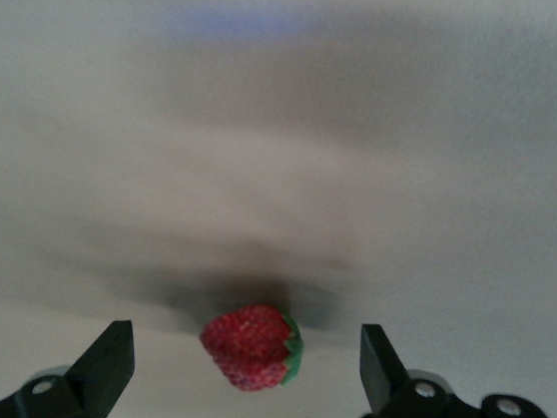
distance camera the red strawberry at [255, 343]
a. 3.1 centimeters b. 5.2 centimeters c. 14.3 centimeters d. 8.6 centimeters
c.
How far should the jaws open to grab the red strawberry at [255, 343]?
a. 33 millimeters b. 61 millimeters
a.
